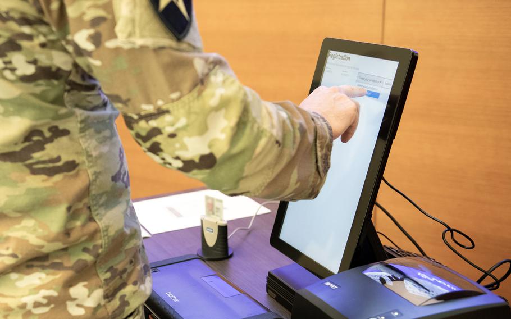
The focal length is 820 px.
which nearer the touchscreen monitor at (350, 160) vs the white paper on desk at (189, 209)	touchscreen monitor
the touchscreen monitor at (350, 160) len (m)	0.34
